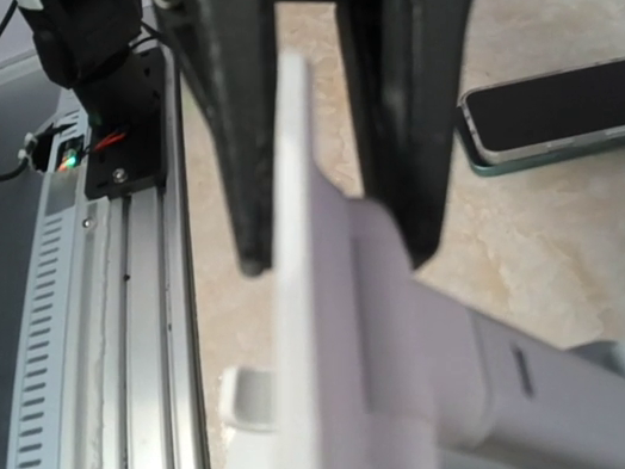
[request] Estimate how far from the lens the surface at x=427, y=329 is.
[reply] 7.1 centimetres
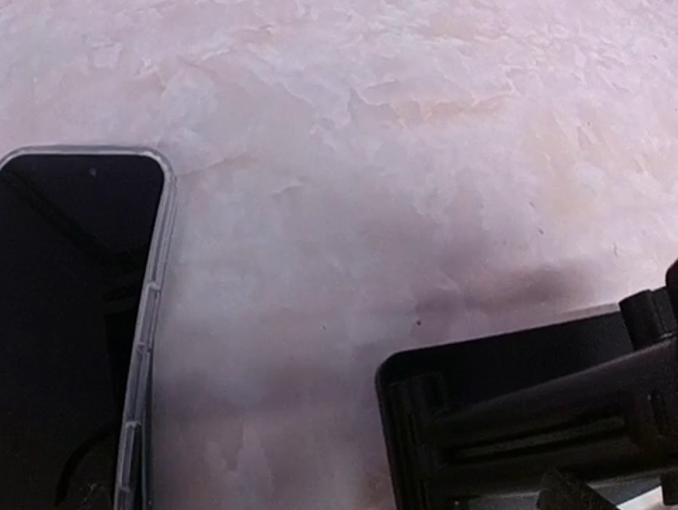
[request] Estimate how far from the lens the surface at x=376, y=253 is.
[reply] 17.9 centimetres
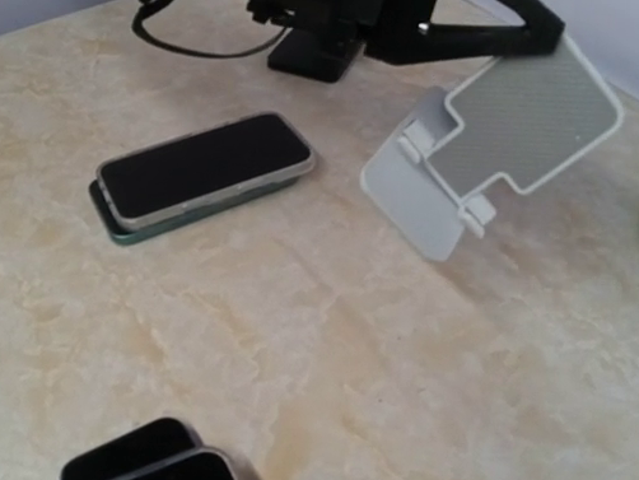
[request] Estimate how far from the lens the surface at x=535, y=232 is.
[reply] 46.2 centimetres
